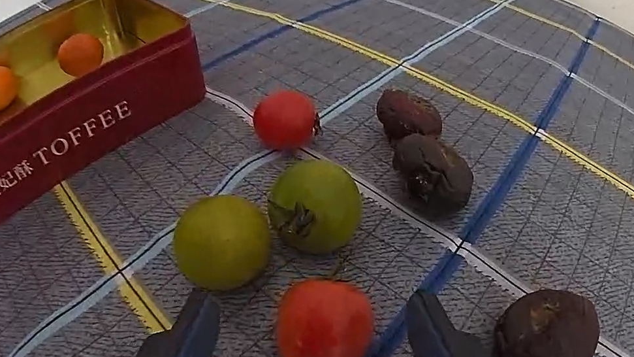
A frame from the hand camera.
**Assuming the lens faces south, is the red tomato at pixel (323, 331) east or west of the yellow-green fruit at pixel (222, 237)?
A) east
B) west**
B

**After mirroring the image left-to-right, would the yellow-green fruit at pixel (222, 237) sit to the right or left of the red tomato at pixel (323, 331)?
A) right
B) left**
A

